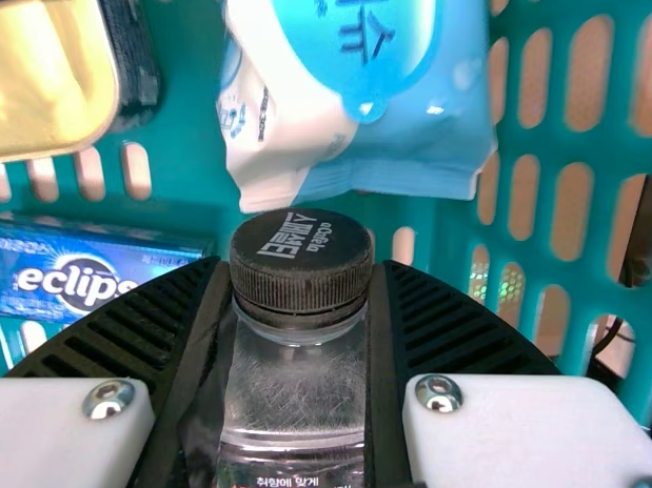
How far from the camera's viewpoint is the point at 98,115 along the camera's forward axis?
10.7cm

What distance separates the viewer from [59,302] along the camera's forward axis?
15.3cm

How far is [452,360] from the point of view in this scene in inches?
3.25

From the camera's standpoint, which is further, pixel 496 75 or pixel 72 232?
pixel 72 232

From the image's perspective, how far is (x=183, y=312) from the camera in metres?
0.10

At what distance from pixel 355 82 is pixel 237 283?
6.1 cm

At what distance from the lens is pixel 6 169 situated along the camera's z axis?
0.16 meters

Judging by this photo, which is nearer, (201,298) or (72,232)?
(201,298)

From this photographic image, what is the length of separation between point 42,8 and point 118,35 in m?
0.02

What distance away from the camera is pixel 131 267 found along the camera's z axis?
15.1 cm

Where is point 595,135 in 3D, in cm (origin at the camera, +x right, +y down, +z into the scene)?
(6.4, -2.6, 9.6)

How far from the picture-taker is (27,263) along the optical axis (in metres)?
0.15

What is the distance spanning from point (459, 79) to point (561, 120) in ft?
0.09

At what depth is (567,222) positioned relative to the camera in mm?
107

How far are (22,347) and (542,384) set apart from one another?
0.662 feet

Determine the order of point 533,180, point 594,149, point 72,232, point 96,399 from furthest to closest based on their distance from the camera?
point 72,232, point 533,180, point 594,149, point 96,399

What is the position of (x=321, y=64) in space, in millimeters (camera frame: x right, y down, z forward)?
(-1, -47, 106)

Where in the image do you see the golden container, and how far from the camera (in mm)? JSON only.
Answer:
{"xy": [45, 67], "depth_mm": 103}
